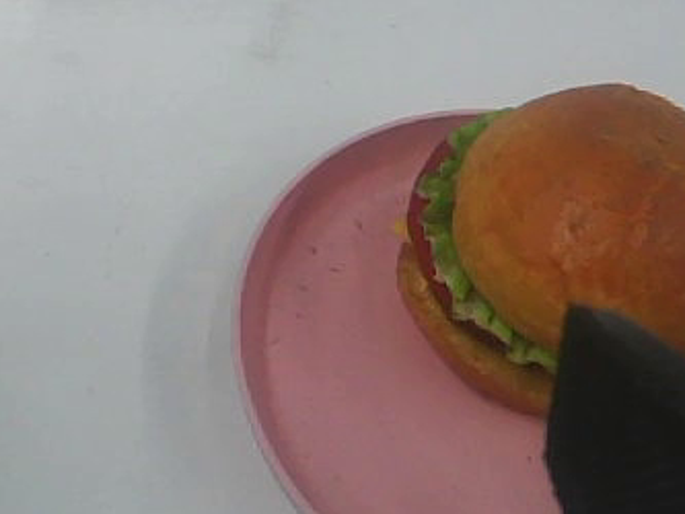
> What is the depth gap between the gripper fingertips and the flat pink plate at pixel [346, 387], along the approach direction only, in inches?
8.6 inches
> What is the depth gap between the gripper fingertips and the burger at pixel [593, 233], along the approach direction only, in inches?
6.7 inches
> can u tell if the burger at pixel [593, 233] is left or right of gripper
Right
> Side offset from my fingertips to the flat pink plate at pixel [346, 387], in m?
Right by 0.035 meters
